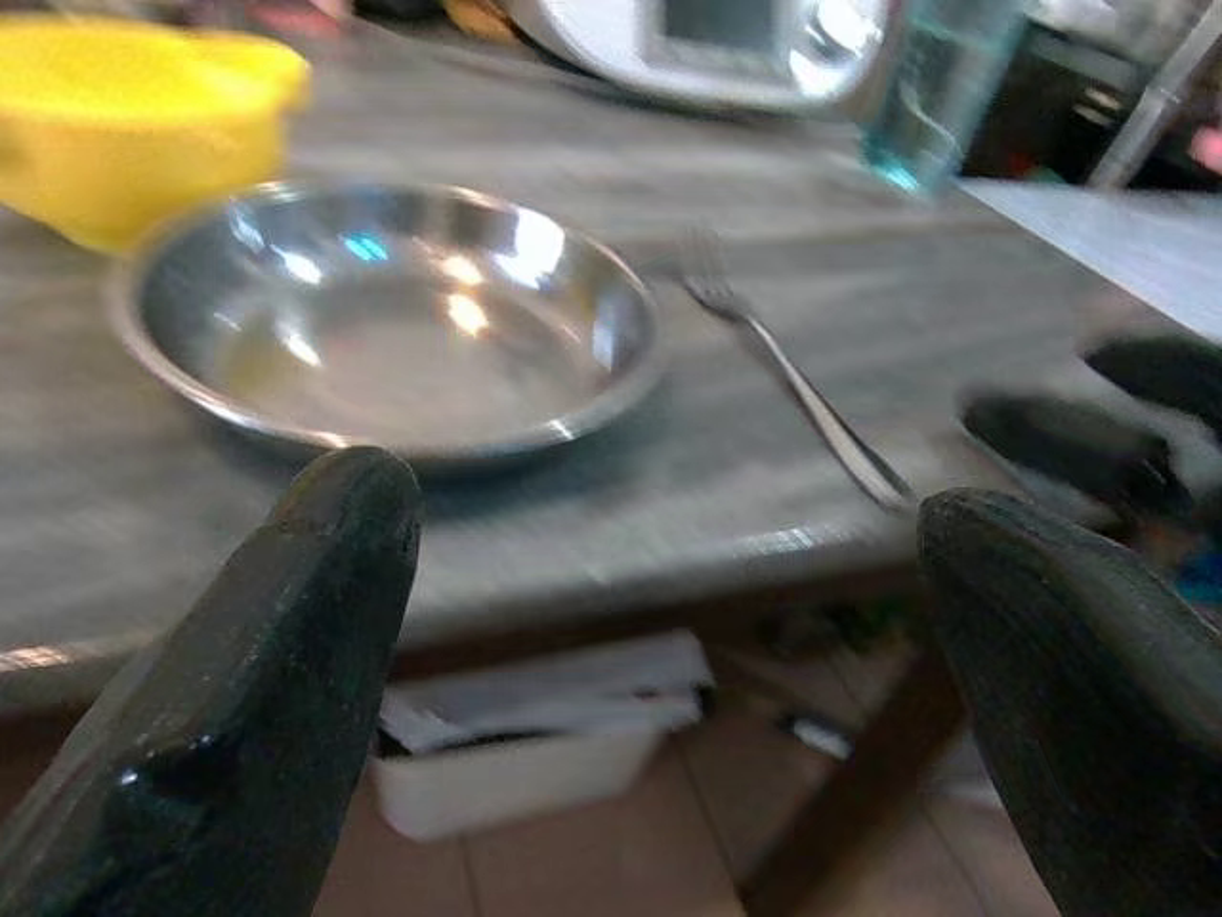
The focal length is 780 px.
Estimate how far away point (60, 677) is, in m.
0.16
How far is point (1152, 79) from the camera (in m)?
0.64
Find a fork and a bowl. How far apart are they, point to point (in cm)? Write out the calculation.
Fork: at (793, 383), depth ~ 29.6 cm
Bowl: at (392, 314), depth ~ 27.2 cm
Difference across the image ~ 14.8 cm
Depth difference = 29.6 - 27.2 = 2.4 cm
Straight-line distance = sqrt(difference across the image**2 + depth difference**2) = sqrt(14.8**2 + 2.4**2) = 15.0 cm
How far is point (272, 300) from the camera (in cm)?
25.4
